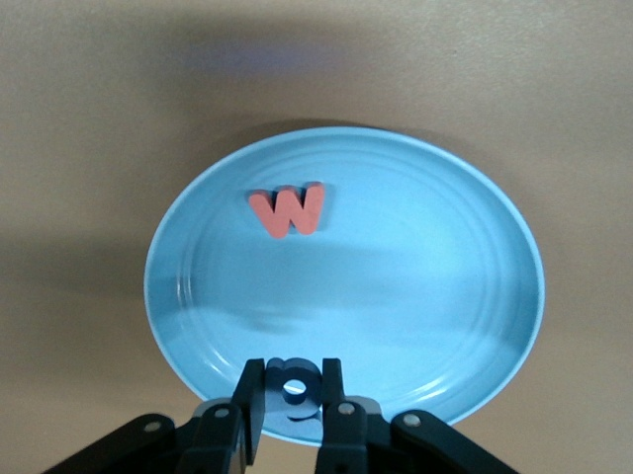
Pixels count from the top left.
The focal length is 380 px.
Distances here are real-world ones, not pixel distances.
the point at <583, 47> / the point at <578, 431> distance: 24.0 cm
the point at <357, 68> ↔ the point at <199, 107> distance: 7.2 cm
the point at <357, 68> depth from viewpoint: 16.1 cm
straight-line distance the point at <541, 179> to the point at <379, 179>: 7.6 cm
